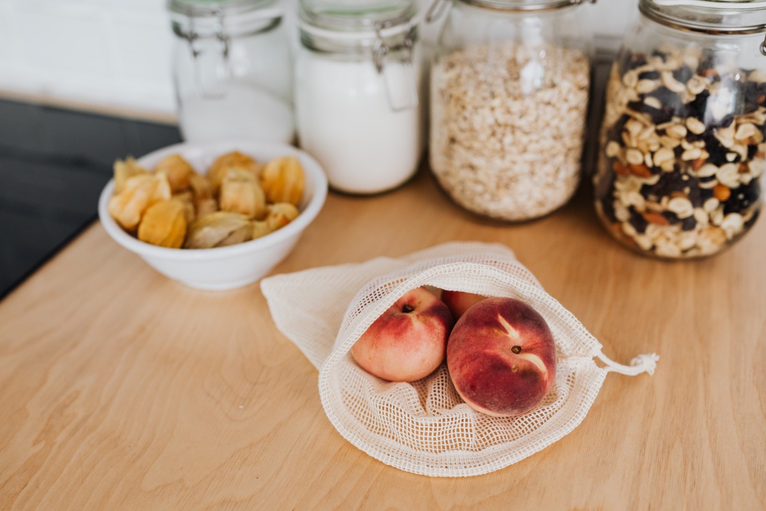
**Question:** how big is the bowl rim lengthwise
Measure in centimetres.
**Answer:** Approximately 17 cm

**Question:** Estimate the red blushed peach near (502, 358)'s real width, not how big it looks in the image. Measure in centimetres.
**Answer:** Approximately 7 cm

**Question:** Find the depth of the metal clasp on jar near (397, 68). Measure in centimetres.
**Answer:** Approximately 72 cm

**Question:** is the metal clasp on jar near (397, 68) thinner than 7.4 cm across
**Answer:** Yes

